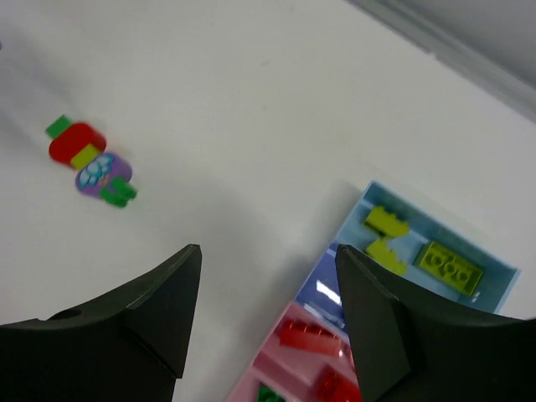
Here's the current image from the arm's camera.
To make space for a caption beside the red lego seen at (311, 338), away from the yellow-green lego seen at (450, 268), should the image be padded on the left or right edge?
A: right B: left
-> B
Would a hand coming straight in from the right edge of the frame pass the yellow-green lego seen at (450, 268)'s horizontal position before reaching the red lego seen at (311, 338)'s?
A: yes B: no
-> A
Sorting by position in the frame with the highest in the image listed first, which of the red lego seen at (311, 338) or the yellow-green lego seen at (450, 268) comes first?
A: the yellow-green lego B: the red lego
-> A
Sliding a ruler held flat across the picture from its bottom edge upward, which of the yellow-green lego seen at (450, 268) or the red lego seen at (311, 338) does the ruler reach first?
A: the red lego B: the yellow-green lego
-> A
